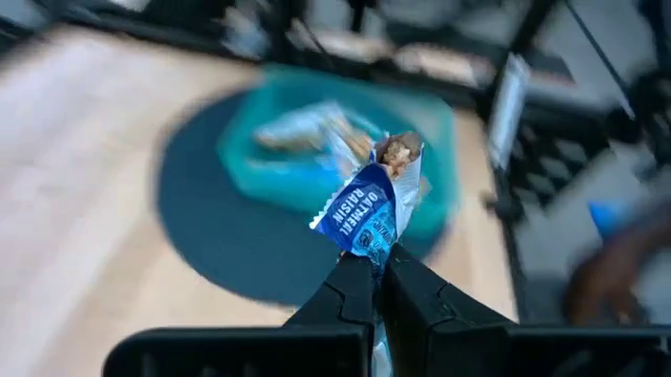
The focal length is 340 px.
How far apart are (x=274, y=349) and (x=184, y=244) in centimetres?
34.8

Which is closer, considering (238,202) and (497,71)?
(238,202)

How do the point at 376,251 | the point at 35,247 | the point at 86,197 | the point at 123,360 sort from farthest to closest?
the point at 86,197 → the point at 35,247 → the point at 376,251 → the point at 123,360

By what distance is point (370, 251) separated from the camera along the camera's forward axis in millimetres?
94

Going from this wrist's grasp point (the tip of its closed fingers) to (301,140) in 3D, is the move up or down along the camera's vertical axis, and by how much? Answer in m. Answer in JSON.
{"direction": "up", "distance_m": 0.085}

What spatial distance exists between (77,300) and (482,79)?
2.212 ft

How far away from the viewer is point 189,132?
0.448 metres

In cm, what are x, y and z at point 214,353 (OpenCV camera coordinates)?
(-1.3, 1.7, 3.6)

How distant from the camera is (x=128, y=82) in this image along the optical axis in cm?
49.5

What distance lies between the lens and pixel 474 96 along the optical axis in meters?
0.572

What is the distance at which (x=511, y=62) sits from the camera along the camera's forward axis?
0.475m

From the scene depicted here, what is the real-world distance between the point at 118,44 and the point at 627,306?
93.9cm

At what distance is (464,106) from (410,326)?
0.574 metres

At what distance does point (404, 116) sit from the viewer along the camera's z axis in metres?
0.468

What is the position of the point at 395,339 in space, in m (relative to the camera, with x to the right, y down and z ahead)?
(0.014, 0.035, 0.081)

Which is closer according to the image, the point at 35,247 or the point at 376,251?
the point at 376,251

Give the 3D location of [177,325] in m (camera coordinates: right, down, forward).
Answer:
(-0.148, 0.123, 0.311)

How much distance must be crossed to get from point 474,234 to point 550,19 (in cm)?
28.6

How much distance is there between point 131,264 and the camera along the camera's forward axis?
32.8cm

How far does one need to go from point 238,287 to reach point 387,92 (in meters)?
0.312

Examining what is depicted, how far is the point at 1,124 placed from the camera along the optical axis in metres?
0.411

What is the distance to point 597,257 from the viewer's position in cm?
58.6

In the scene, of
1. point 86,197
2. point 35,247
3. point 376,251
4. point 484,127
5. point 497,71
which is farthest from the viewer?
point 484,127

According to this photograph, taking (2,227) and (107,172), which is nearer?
(2,227)

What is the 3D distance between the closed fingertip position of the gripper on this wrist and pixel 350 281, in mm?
34

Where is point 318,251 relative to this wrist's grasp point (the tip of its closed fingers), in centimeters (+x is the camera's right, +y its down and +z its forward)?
(-3.2, 4.5, 25.6)

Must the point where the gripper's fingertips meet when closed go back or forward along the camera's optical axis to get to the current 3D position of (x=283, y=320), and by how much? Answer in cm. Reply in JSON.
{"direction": "forward", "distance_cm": 20.5}
